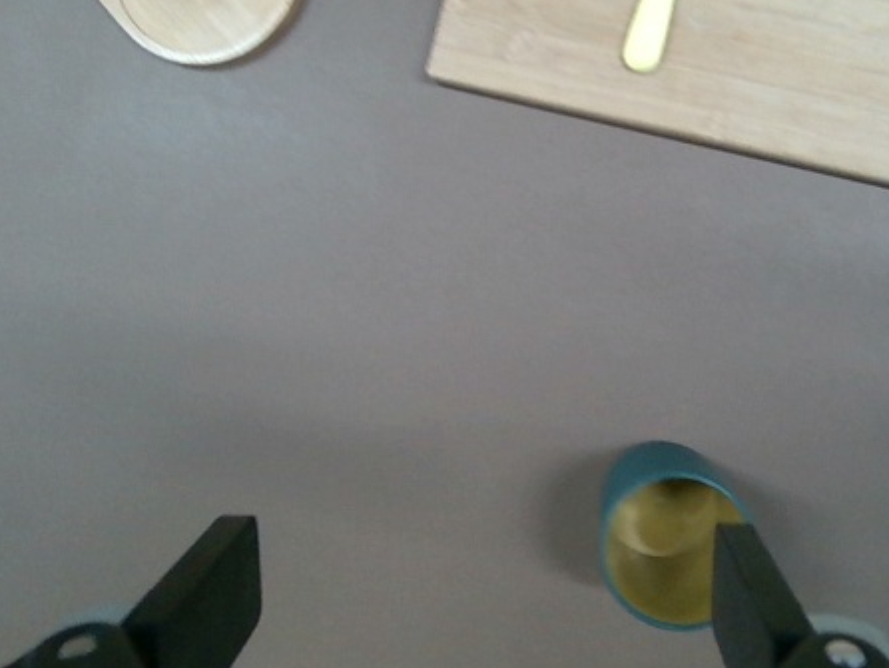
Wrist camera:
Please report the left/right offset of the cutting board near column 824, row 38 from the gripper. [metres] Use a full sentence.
Relative to the jaws, the side-to-side position of the cutting board near column 824, row 38 is 0.188 m right.
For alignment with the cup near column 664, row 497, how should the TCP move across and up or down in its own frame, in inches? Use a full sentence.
In the gripper frame, pointing the fingers straight at the cup near column 664, row 497 calls for a shift of 3.6 in right and 4.2 in down.
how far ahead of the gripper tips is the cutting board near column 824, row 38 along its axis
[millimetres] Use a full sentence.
The gripper's remaining advance to be level with the cutting board near column 824, row 38 is 330 mm.
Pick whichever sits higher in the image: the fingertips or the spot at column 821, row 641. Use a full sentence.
In the image, the fingertips appear higher than the spot at column 821, row 641.
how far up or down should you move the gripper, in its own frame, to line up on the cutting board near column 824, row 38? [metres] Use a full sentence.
The TCP, moving up or down in the gripper's own frame to center on the cutting board near column 824, row 38, needs to go 0.178 m up.
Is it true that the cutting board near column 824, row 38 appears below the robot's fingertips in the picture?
No.
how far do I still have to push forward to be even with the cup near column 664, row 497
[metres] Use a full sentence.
The forward distance from the fingertips along the approach axis to the cup near column 664, row 497 is 0.313 m.
